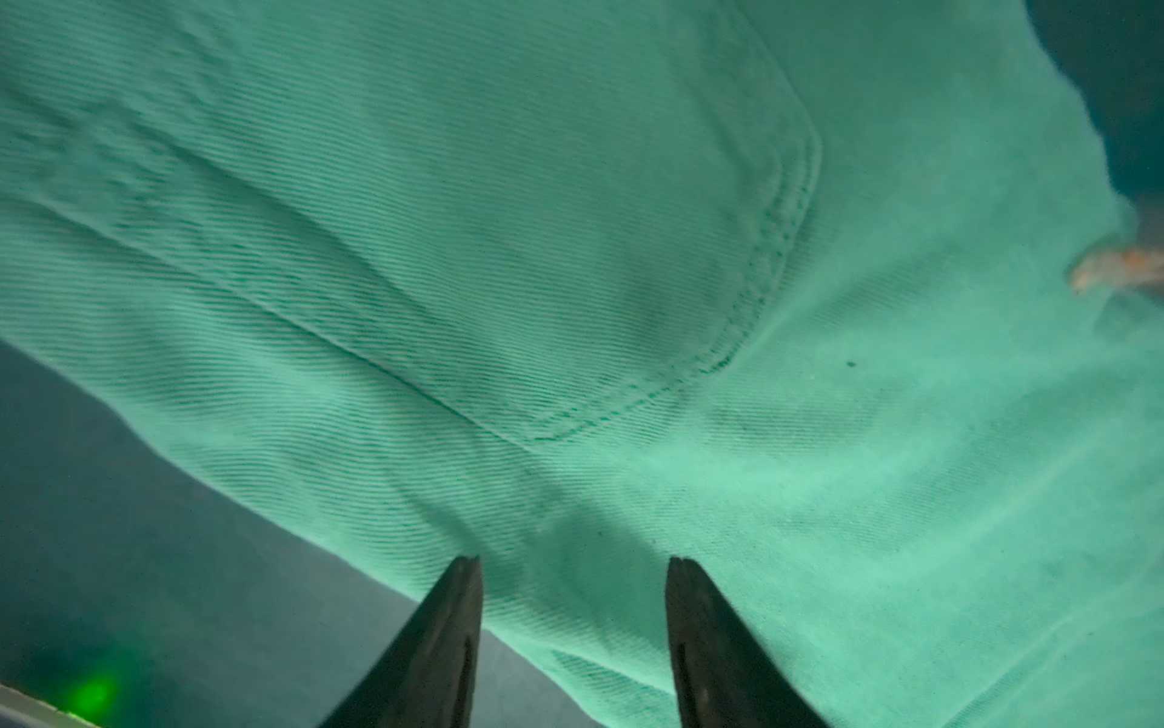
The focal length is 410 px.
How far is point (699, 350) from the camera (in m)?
0.120
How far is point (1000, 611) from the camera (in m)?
0.167
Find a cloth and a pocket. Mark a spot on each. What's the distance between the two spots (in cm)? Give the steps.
Cloth: pixel (567, 289), depth: about 11.3 cm
Pocket: pixel (507, 193), depth: about 10.4 cm
Difference in the image plane: about 2.7 cm
Depth difference = 11.3 - 10.4 = 0.9 cm
Total distance = sqrt(difference in the image plane^2 + depth difference^2) = sqrt(2.7^2 + 0.9^2) = 2.8 cm
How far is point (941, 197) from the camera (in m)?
0.116
